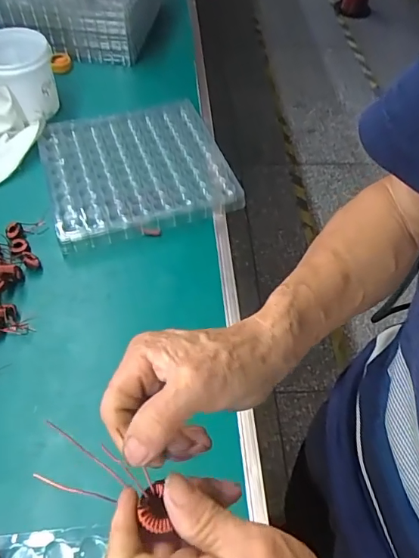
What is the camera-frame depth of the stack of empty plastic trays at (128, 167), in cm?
74.5
